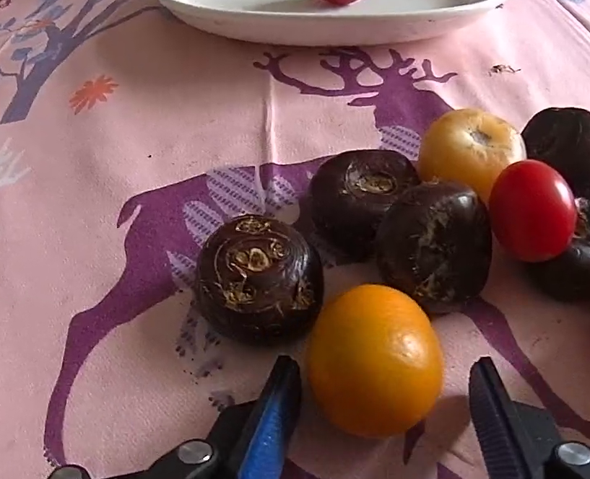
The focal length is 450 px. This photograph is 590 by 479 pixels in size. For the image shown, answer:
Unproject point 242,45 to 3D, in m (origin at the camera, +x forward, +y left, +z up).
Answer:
(0.255, 0.036, 0.119)

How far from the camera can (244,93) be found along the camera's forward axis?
22.1 cm

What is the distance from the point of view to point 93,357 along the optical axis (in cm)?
13.7

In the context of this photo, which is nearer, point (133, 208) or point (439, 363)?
point (439, 363)

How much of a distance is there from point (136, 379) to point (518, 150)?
15.2cm

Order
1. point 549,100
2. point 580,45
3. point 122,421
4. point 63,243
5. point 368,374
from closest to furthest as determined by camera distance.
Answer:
point 368,374
point 122,421
point 63,243
point 549,100
point 580,45

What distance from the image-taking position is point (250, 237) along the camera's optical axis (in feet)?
0.44

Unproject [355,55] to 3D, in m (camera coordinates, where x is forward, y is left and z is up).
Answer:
(0.241, -0.032, 0.107)

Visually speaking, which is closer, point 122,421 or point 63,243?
point 122,421

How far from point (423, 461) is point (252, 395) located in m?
0.05

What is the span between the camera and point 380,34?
0.704 ft

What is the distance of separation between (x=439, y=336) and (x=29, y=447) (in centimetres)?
14.2

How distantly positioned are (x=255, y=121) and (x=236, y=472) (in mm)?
164

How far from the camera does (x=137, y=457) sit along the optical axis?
0.12 meters

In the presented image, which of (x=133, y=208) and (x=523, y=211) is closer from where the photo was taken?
(x=523, y=211)

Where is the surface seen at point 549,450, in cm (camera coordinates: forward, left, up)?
(6.9, -4.8, -4.2)

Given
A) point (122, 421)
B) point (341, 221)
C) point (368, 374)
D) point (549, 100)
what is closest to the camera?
point (368, 374)

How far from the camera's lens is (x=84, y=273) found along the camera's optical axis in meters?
0.16

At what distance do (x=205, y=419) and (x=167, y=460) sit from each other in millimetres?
48

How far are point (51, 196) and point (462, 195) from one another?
6.97 inches

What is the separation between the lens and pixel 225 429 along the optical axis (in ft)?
0.30

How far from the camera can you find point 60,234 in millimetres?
173

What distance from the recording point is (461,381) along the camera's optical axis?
12.2 centimetres
